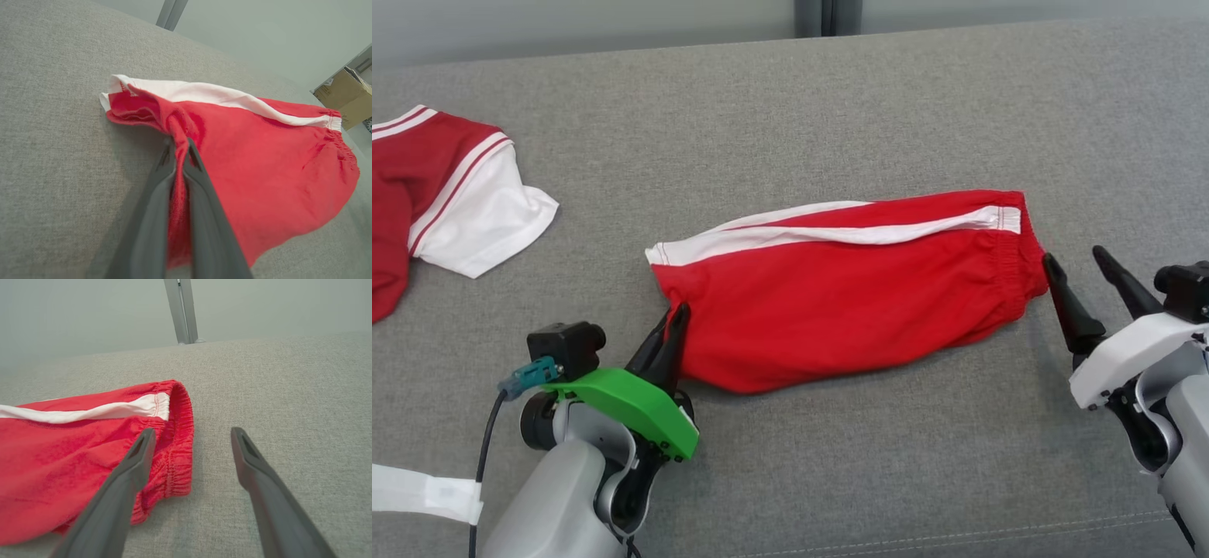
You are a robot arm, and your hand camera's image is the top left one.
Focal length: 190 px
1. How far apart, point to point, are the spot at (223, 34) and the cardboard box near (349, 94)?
~68.6 centimetres
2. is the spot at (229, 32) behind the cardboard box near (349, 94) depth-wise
no
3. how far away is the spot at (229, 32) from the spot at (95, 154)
Roughly 66.2 centimetres in a straight line.
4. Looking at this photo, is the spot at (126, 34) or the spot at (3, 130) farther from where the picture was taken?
Probably the spot at (126, 34).
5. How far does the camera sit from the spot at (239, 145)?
About 17.4 centimetres.
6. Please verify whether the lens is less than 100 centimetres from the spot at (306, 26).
yes
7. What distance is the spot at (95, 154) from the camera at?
It's roughly 11.8 centimetres from the lens.
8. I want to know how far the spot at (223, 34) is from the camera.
It's about 63.0 centimetres away.
